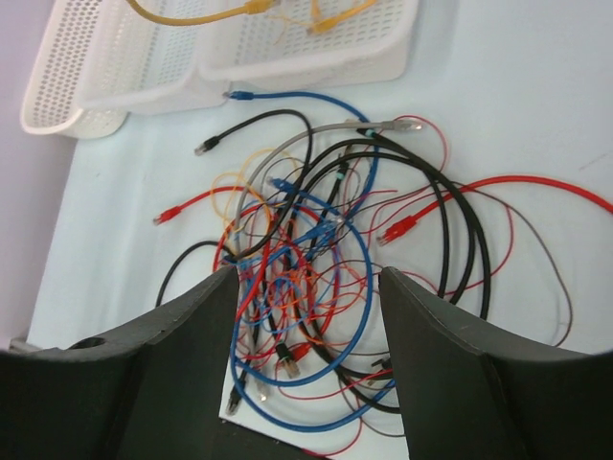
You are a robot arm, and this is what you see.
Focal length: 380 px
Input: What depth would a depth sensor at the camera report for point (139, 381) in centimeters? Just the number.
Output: 6.4
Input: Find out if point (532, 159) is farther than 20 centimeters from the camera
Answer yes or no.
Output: Yes
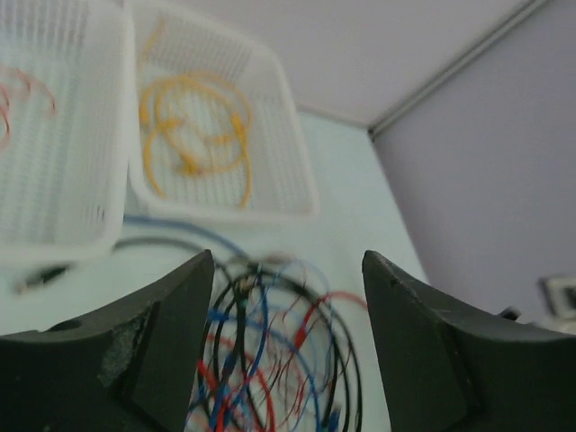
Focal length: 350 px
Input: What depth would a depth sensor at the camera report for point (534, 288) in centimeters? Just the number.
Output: 70.0
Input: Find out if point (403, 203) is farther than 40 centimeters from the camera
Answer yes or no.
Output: Yes
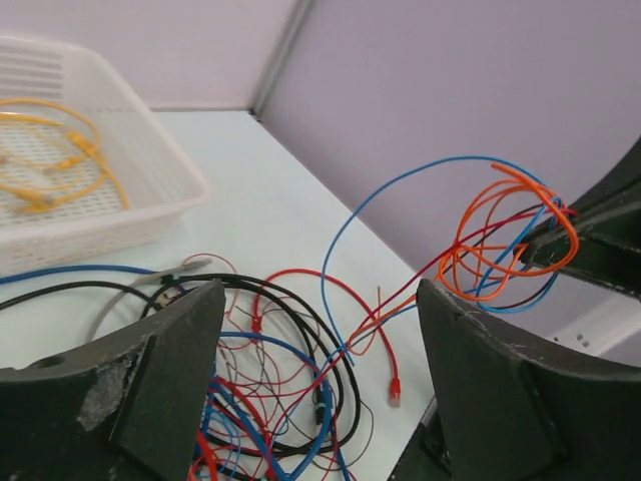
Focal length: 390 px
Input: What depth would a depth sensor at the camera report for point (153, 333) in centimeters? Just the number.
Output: 9.3
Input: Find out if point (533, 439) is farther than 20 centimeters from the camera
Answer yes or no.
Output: No
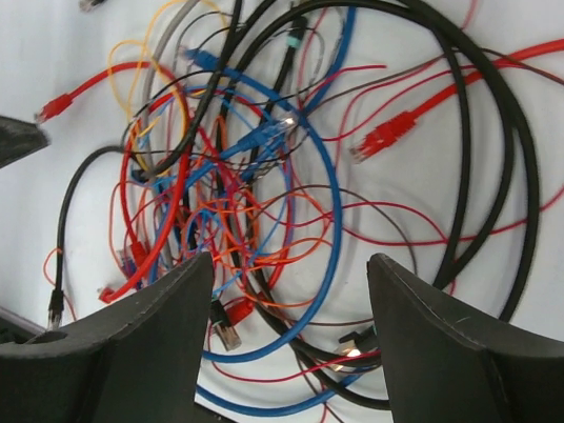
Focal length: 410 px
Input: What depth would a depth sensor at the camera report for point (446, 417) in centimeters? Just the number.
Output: 7.2
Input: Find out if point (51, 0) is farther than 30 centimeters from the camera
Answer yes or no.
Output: Yes
